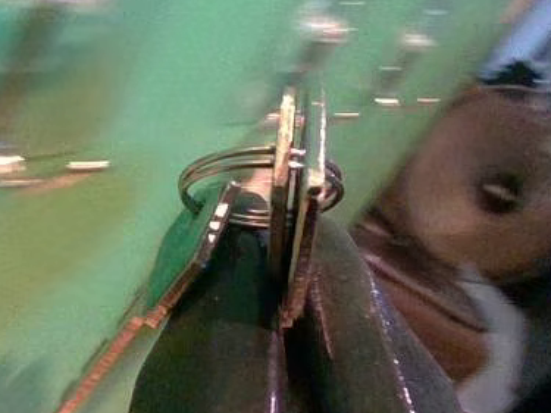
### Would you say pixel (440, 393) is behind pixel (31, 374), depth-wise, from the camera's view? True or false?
false

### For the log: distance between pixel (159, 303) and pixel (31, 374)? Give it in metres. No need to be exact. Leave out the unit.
0.11

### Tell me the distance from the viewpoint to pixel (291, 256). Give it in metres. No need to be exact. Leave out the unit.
0.07

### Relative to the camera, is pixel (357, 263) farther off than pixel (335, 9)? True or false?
false

